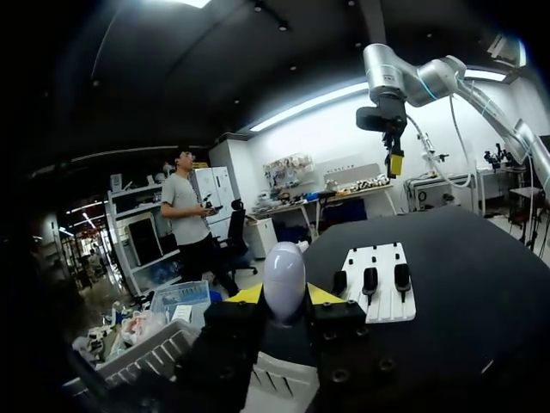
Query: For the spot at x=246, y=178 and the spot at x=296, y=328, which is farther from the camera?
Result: The spot at x=246, y=178 is the more distant one.
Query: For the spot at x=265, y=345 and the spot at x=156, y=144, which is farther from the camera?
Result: The spot at x=156, y=144 is the more distant one.
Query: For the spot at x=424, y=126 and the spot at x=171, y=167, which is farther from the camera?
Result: The spot at x=171, y=167 is the more distant one.
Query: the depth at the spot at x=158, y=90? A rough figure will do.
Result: It's about 1.9 m away.
